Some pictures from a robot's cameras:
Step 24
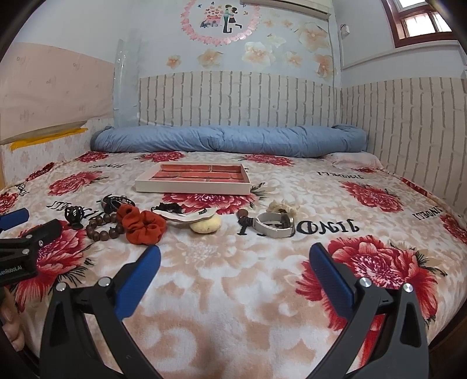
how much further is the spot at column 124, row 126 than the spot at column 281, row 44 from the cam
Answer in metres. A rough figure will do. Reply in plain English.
In this image, the spot at column 124, row 126 is behind the spot at column 281, row 44 by roughly 0.23 m.
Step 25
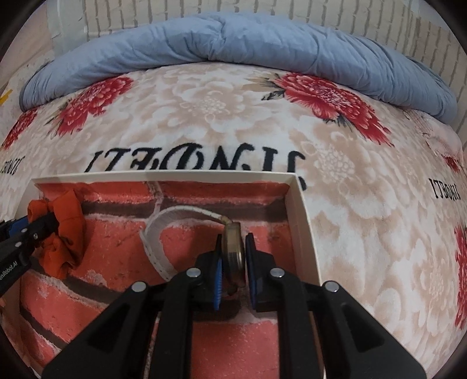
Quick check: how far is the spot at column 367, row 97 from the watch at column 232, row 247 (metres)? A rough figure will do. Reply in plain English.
A string stretched from the spot at column 367, row 97 to the watch at column 232, row 247 would measure 0.57 m.
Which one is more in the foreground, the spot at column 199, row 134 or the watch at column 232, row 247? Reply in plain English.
From the camera's viewpoint, the closer of the spot at column 199, row 134 and the watch at column 232, row 247 is the watch at column 232, row 247.
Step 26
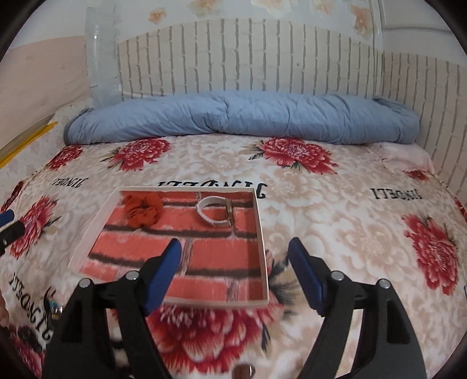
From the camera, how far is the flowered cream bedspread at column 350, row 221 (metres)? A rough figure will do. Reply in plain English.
The flowered cream bedspread at column 350, row 221 sits 0.32 m from the camera.
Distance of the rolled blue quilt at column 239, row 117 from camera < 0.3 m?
nope
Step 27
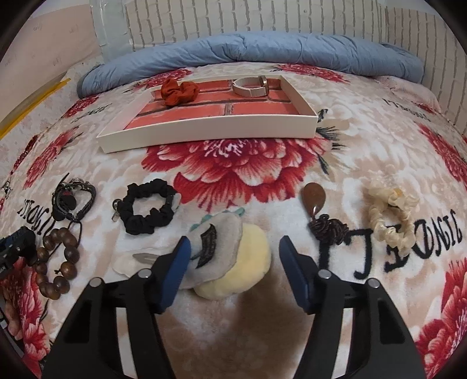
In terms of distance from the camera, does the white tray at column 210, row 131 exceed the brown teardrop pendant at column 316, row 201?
yep
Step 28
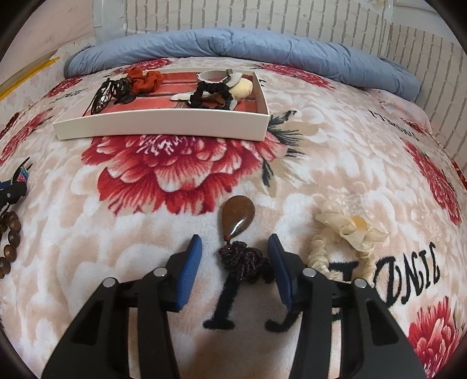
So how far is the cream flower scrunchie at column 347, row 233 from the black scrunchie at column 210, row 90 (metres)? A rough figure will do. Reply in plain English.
The estimated distance from the black scrunchie at column 210, row 90 to the cream flower scrunchie at column 347, row 233 is 0.23 m.
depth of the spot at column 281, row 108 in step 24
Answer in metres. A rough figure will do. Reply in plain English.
The estimated depth of the spot at column 281, row 108 in step 24 from the camera is 1.37 m.
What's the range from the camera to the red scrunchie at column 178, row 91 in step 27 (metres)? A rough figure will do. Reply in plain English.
In camera coordinates, the red scrunchie at column 178, row 91 in step 27 has a depth of 0.32 m.
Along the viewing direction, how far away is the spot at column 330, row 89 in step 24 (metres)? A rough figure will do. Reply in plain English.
The camera sees the spot at column 330, row 89 in step 24 at a depth of 1.27 m.
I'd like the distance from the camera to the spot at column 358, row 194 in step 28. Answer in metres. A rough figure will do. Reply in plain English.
The distance from the camera to the spot at column 358, row 194 in step 28 is 0.16 m.
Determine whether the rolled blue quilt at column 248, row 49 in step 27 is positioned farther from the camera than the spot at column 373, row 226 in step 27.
yep
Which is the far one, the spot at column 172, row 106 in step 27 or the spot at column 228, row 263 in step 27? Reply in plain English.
Measured from the camera, the farther of the spot at column 172, row 106 in step 27 and the spot at column 228, row 263 in step 27 is the spot at column 172, row 106 in step 27.
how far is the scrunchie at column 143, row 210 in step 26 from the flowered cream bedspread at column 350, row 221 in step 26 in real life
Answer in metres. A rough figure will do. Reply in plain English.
The vector from the flowered cream bedspread at column 350, row 221 in step 26 to the scrunchie at column 143, row 210 in step 26 has a length of 0.43 m.
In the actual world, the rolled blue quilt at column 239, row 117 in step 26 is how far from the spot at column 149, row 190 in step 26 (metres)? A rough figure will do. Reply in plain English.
The distance from the rolled blue quilt at column 239, row 117 in step 26 to the spot at column 149, row 190 in step 26 is 0.46 m.
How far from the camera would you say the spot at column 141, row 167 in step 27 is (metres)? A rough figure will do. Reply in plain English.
The spot at column 141, row 167 in step 27 appears at a camera distance of 0.21 m.
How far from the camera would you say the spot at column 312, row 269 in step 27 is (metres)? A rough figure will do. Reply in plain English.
The spot at column 312, row 269 in step 27 has a depth from the camera of 0.08 m.
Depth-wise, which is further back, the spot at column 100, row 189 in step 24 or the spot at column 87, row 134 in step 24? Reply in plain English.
Given the spot at column 100, row 189 in step 24 and the spot at column 87, row 134 in step 24, the farther one from the lens is the spot at column 87, row 134 in step 24.
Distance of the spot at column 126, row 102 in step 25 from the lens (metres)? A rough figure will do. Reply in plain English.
The spot at column 126, row 102 in step 25 sits 0.27 m from the camera.
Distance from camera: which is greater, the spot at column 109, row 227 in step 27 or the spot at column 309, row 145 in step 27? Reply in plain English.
Between the spot at column 109, row 227 in step 27 and the spot at column 309, row 145 in step 27, the greater distance from the camera belongs to the spot at column 309, row 145 in step 27.
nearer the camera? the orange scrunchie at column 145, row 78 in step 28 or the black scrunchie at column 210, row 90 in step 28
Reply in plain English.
Between the orange scrunchie at column 145, row 78 in step 28 and the black scrunchie at column 210, row 90 in step 28, the lens is nearest to the black scrunchie.
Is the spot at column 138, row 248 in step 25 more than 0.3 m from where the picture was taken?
nope
